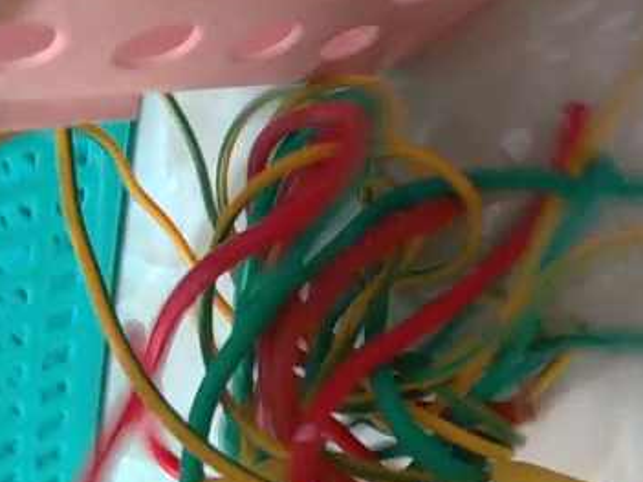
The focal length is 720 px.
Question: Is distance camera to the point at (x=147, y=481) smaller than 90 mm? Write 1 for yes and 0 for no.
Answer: 0

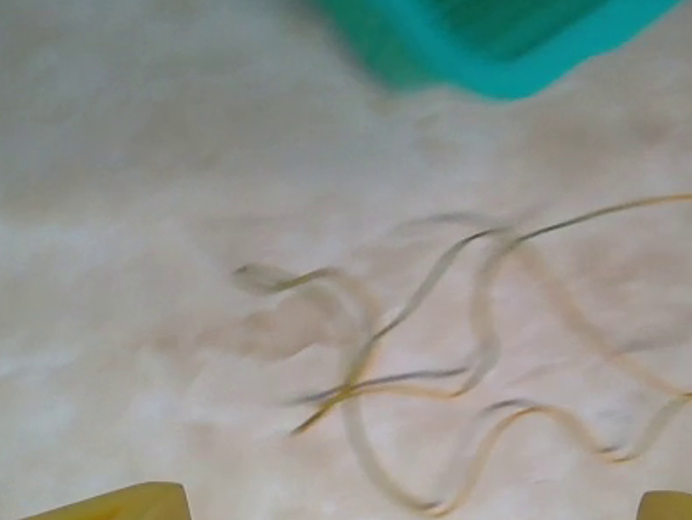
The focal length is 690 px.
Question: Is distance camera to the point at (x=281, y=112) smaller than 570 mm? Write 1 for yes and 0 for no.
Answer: 1

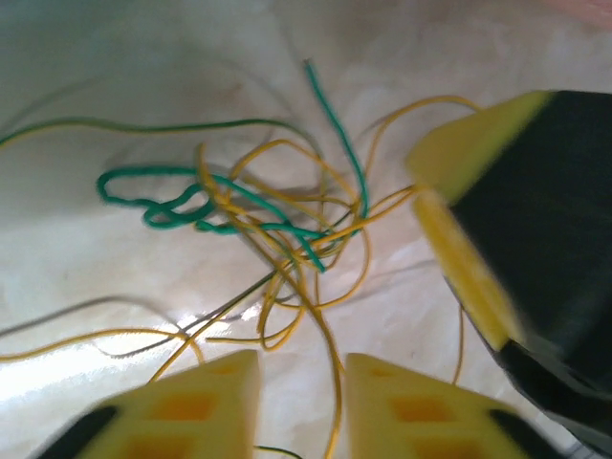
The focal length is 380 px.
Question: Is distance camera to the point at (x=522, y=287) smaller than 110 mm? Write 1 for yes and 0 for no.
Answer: 1

